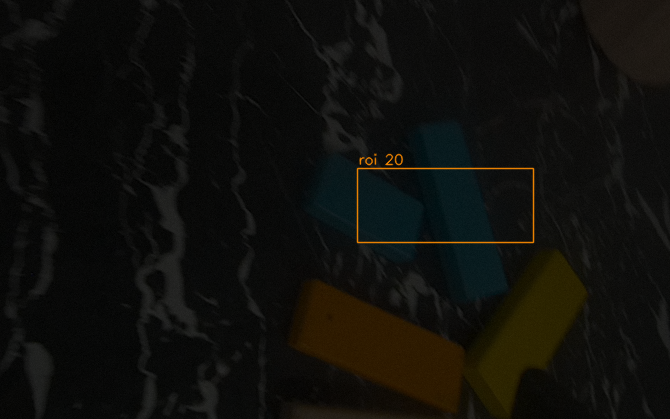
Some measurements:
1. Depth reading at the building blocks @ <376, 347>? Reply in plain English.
It's about 0.263m away.
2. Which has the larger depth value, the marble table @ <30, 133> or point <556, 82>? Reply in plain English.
It would be point <556, 82>.
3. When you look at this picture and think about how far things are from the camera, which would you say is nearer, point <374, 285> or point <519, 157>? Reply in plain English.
Point <374, 285>, I think.
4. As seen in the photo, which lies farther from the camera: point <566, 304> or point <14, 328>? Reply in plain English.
Point <566, 304> is the farther one.
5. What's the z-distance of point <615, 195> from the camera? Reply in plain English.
Depth: 0.382m.
